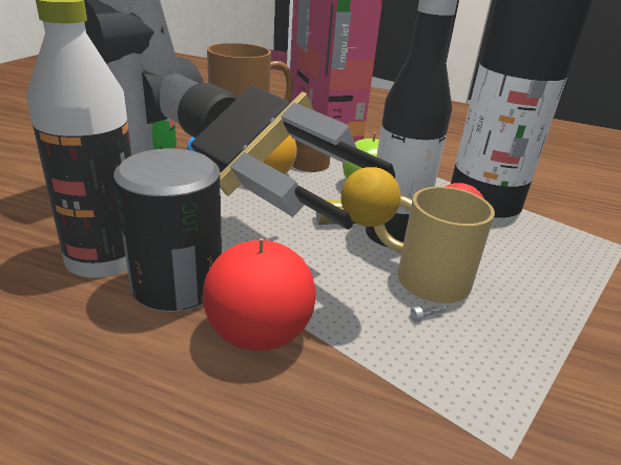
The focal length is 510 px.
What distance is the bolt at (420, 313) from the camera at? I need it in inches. approx. 15.9 inches
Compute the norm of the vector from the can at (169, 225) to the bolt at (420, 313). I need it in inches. approx. 8.1 inches
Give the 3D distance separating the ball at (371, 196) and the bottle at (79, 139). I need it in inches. approx. 8.4 inches
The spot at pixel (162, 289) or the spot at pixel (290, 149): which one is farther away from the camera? the spot at pixel (290, 149)
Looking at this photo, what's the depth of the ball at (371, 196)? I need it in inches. approx. 13.4 inches
